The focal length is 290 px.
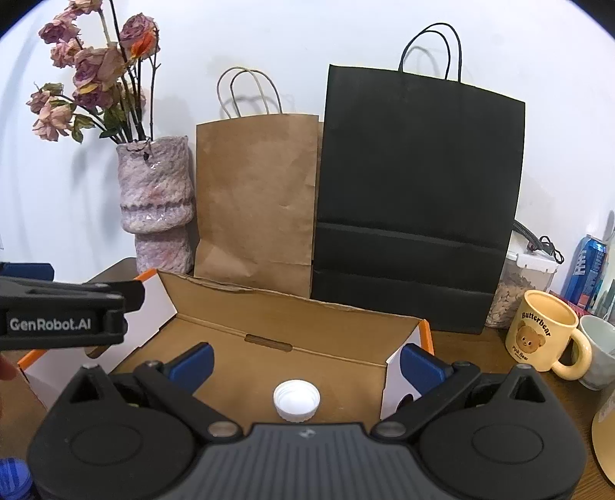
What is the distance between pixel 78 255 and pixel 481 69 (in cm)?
102.5

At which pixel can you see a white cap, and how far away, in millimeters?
(296, 400), 234 millimeters

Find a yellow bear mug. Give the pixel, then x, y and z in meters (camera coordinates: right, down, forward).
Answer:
(542, 333), at (0.288, 0.068, 0.259)

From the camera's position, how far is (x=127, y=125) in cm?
33.5

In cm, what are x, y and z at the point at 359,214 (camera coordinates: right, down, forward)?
(6.1, -7.5, 33.1)

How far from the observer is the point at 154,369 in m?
0.081

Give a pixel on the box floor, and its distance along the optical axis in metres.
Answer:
(246, 369), 0.286 metres

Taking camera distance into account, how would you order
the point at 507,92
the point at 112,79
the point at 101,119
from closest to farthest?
the point at 112,79, the point at 507,92, the point at 101,119

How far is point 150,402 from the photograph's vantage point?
7.2 cm

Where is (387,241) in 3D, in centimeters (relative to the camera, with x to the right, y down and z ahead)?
(9.6, -4.4, 33.6)

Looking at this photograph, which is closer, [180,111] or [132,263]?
[180,111]

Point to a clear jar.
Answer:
[519,285]

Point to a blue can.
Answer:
(586, 267)

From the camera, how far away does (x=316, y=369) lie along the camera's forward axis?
0.962 feet

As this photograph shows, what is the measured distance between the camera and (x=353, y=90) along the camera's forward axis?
0.900 ft

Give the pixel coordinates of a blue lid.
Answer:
(14, 477)

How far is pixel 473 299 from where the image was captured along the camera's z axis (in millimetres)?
338

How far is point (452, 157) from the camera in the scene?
0.279 m

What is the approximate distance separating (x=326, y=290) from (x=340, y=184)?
0.140 m

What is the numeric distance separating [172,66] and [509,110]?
0.546 metres

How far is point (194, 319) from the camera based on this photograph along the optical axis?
1.140 feet

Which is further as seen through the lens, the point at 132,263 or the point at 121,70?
the point at 132,263

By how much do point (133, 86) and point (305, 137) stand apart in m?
0.258
